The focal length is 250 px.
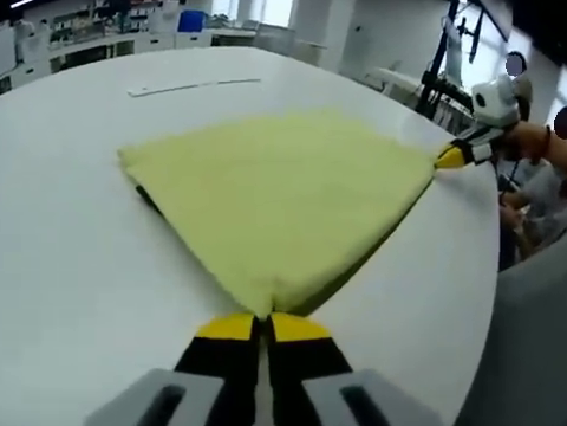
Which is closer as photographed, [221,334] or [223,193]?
[221,334]

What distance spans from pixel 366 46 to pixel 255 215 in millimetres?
5050

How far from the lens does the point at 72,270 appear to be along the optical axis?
12.3 cm

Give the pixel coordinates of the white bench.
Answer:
(12, 250)

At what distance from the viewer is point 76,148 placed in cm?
22.2

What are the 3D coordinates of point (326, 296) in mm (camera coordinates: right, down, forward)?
(29, 54, 155)

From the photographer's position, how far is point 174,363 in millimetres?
106

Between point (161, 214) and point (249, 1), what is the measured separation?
642.7cm

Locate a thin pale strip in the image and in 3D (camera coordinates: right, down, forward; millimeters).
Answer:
(194, 85), at (-175, -258, 435)

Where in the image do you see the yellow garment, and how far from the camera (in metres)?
[278,202], 0.202 metres

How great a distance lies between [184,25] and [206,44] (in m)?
0.318

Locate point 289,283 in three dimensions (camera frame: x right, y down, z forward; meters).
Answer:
(0.004, 0.042, 0.145)

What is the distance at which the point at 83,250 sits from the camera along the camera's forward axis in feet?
0.448

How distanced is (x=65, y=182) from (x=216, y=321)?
218 millimetres

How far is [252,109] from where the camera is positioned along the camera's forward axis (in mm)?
374

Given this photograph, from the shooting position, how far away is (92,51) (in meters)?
1.843

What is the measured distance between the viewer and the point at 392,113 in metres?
0.580

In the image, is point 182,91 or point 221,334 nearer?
point 221,334

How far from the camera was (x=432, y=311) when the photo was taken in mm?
162

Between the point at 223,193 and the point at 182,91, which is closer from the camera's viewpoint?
the point at 223,193
